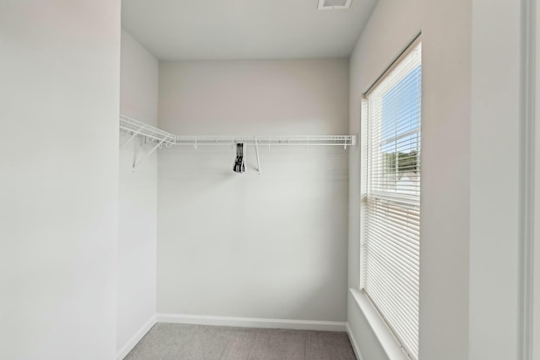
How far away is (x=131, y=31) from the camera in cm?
230

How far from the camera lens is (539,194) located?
1.05 ft

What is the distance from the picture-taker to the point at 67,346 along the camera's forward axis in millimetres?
867

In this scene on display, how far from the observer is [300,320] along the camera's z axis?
9.04 ft

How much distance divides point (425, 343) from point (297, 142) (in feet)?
6.35

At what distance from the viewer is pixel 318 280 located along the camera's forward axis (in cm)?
276

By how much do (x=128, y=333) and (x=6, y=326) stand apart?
6.60 ft

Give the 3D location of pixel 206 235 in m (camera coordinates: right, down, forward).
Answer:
(-0.64, 0.56, 2.85)

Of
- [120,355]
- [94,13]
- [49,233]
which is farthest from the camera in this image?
[120,355]

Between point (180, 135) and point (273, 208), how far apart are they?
3.98 ft

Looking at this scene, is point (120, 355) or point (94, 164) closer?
point (94, 164)

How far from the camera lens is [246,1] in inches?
74.0

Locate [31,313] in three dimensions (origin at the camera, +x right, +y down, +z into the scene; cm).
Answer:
(-64, 36, 75)

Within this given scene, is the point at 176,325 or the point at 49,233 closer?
the point at 49,233

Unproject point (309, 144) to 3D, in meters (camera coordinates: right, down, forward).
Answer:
(0.38, -0.34, 2.65)

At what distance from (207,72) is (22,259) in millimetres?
2483

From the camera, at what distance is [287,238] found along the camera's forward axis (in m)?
2.78

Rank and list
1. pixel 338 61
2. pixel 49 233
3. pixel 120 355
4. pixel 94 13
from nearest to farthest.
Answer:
1. pixel 49 233
2. pixel 94 13
3. pixel 120 355
4. pixel 338 61

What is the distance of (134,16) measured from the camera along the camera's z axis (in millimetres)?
2064

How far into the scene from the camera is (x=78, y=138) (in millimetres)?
895

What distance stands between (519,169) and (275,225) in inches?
98.8

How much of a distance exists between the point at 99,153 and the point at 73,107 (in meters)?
0.18

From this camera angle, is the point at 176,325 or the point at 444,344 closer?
the point at 444,344
